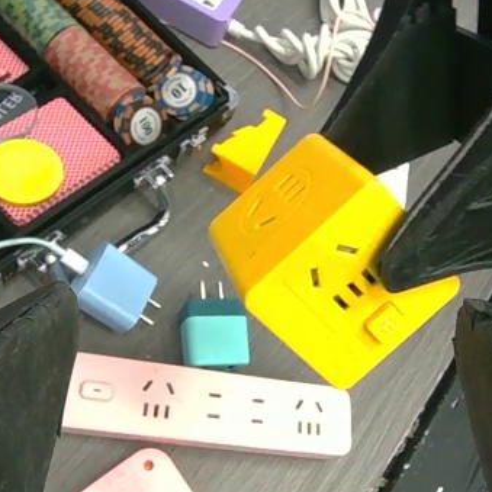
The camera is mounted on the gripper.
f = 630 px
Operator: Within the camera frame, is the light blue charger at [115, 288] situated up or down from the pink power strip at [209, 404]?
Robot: up
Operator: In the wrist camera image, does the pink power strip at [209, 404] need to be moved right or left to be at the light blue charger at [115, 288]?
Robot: left
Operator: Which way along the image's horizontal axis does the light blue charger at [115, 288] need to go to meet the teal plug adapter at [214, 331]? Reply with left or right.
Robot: right
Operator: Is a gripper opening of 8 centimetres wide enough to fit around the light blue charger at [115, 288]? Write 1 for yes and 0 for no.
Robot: 1
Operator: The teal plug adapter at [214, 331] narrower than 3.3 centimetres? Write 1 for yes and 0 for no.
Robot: 0
